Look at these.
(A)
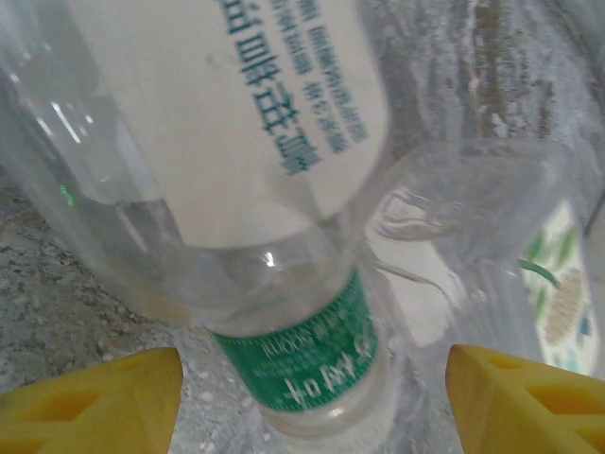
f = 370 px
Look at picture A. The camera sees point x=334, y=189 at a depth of 6.4 cm.
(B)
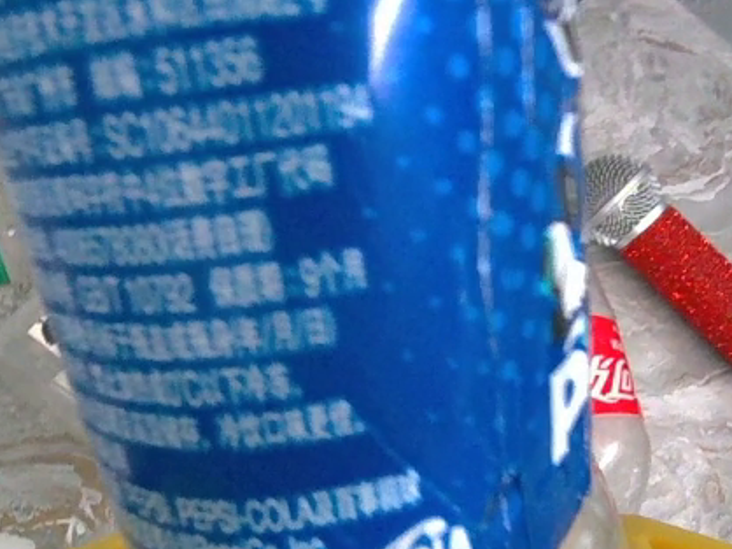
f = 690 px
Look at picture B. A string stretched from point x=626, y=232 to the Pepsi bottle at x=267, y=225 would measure 35.1 cm.
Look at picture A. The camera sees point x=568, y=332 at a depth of 11.3 cm.
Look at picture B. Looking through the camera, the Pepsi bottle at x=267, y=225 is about 5.0 cm away.
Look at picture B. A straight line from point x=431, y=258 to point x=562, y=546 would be 3.3 cm long.
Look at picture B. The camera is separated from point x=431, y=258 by 5.2 cm.
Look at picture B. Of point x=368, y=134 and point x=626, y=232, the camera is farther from point x=626, y=232.
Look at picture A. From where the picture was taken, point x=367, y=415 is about 9.7 cm away.
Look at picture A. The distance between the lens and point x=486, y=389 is 7.2 cm.
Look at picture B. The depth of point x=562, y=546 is 6.4 cm.
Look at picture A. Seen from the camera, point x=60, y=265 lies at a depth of 8.9 cm.
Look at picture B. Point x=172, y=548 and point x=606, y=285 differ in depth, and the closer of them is point x=172, y=548.
